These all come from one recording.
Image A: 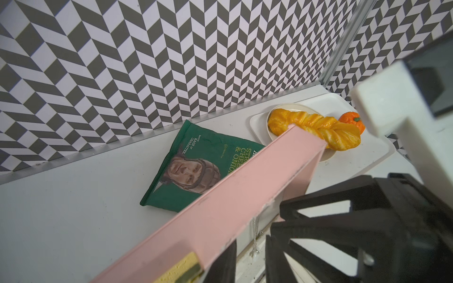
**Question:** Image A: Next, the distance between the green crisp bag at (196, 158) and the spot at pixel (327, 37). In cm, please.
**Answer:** 51.3

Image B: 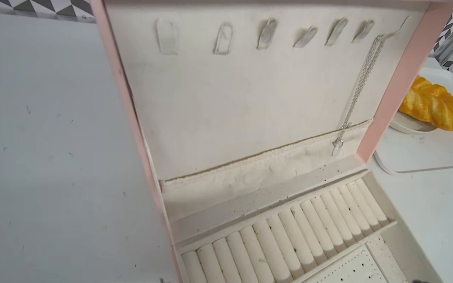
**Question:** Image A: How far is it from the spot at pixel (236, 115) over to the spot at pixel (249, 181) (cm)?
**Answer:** 39.4

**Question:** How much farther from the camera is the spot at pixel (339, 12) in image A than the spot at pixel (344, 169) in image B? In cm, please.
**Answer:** 16.2

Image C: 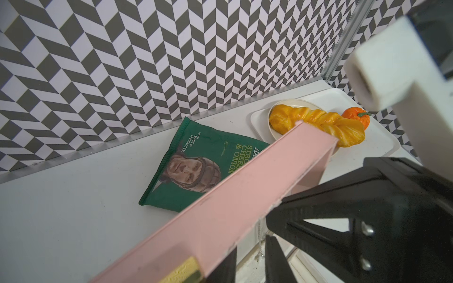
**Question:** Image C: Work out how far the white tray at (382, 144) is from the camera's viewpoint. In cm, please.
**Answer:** 45.6

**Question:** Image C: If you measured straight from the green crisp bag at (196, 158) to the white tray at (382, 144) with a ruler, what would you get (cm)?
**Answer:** 51.9

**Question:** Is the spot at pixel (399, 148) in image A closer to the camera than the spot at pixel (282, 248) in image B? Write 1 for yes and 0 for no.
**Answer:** 0

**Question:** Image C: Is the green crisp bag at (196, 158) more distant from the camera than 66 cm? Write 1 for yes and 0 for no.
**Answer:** 0

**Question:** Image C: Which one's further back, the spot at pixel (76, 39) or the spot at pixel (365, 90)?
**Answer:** spot at pixel (76, 39)

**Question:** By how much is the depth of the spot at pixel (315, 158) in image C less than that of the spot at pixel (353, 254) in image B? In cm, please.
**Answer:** 14.2

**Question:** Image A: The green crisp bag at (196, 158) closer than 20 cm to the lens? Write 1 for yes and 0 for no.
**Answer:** 0

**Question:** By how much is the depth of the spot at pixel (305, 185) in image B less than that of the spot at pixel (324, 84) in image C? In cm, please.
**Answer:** 33.7

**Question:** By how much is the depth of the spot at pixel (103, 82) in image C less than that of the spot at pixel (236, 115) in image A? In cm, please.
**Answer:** 20.2

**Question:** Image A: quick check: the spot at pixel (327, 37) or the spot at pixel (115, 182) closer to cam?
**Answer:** spot at pixel (115, 182)

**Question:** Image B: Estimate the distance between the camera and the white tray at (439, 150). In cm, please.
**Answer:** 41.0

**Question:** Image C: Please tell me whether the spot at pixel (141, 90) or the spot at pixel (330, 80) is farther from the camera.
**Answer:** spot at pixel (330, 80)

